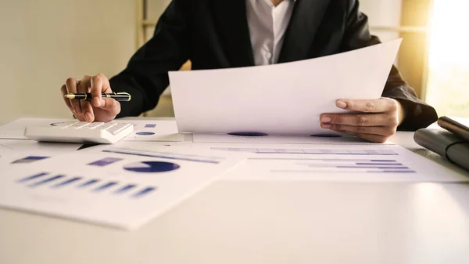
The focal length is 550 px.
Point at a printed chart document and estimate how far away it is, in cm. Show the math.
Pixel: (278, 92)
Opposite edges: (175, 111), (389, 70)
Span in the image = sqrt((389 - 175)^2 + (111 - 70)^2) = 218 px
Actual span ≈ 30.0 cm
Distance from the camera = focal length * actual span / span in the image = 550 * 30.0 / 218 = 75.7 cm
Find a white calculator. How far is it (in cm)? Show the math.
Pixel: (80, 132)
Opposite edges: (24, 133), (133, 130)
Span in the image = sqrt((133 - 24)^2 + (133 - 130)^2) = 109 px
Actual span ≈ 14.2 cm
Distance from the camera = focal length * actual span / span in the image = 550 * 14.2 / 109 = 71.7 cm
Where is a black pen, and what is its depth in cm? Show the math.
Pixel: (103, 95)
Opposite edges: (63, 95), (131, 96)
Span in the image = sqrt((131 - 63)^2 + (96 - 95)^2) = 68 px
Actual span ≈ 10.7 cm
Distance from the camera = focal length * actual span / span in the image = 550 * 10.7 / 68 = 86.5 cm
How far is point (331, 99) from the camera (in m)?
0.77
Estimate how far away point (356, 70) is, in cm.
74.9
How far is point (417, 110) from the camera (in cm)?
91.7
